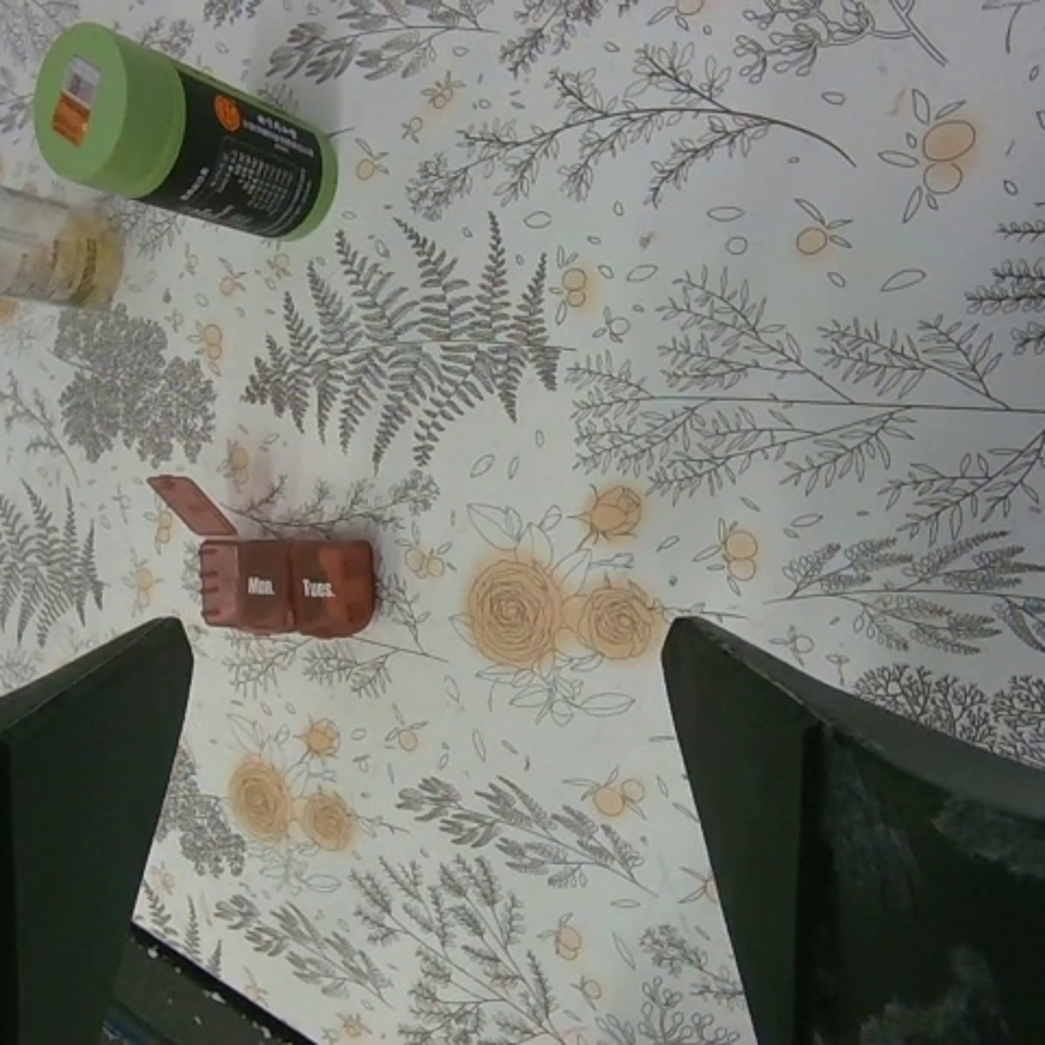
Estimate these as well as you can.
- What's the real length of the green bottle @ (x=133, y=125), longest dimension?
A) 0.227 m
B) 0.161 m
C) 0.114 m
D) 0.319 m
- C
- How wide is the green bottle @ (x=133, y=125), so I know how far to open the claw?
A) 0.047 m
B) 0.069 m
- A
